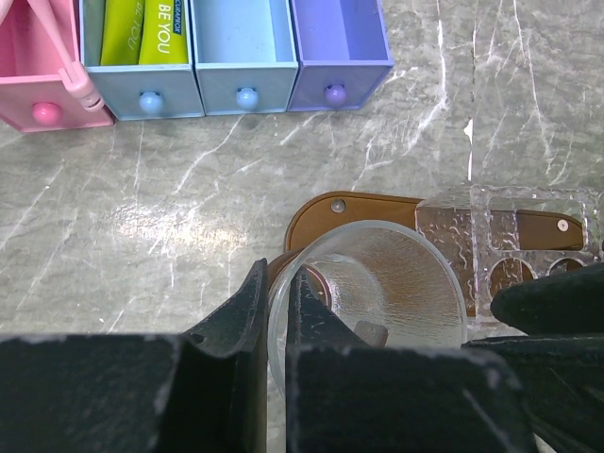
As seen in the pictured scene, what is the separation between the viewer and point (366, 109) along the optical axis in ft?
1.19

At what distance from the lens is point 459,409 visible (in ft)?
0.10

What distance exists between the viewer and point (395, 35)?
38.0cm

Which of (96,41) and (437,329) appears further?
(96,41)

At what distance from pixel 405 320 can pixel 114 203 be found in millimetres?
253

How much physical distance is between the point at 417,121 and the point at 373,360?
1.226ft

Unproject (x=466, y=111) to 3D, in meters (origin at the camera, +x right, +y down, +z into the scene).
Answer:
(0.172, -0.122, 0.381)

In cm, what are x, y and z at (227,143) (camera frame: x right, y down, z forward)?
(-6.5, -7.6, 33.2)

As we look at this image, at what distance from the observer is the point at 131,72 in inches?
9.86

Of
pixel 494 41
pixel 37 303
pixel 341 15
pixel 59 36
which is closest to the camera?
pixel 59 36

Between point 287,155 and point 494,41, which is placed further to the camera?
point 494,41

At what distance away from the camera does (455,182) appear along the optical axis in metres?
0.37

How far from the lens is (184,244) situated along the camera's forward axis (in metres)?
0.31

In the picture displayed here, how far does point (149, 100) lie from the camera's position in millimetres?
280

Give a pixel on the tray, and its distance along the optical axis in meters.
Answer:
(368, 210), 0.317 meters

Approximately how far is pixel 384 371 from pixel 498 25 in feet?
1.61

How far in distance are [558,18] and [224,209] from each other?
440mm

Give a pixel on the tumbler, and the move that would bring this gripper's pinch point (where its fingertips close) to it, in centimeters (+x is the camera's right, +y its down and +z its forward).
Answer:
[377, 284], offset (4.4, 1.0, 3.2)

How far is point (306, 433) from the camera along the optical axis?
2.9cm
